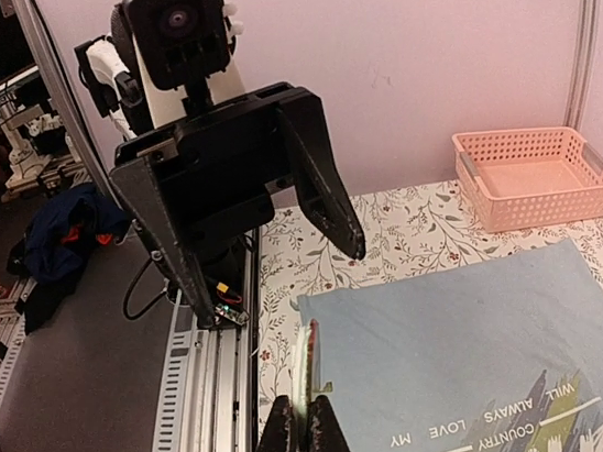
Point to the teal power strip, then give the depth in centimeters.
I can't spot any teal power strip.

At what distance from the camera does the surface at 494,134 appear? Tell me briefly.
Somewhere near 66.3 cm.

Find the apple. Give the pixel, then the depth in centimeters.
This image doesn't seem to have an apple in it.

Camera-to-pink slotted basket at 516,209 range? Answer in a sentence.
Its depth is about 54.0 cm.

